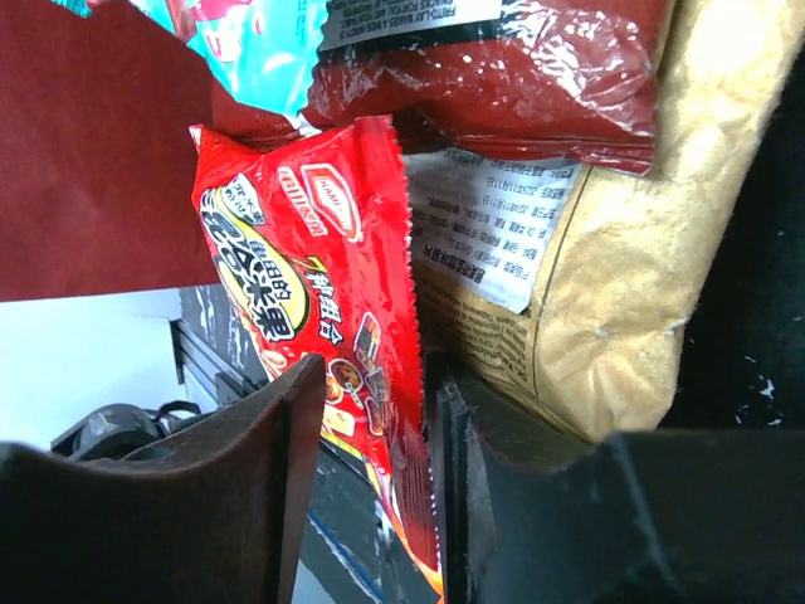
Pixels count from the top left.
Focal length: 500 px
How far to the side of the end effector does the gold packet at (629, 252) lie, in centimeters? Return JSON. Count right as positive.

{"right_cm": 4.6}

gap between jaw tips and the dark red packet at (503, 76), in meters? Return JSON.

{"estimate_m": 0.090}

